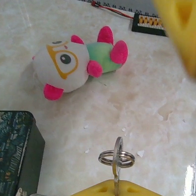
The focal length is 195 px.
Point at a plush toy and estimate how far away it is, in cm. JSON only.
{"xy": [77, 56], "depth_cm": 37.5}
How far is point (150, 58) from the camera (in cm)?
49.5
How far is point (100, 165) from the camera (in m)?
0.338
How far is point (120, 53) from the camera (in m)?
0.395
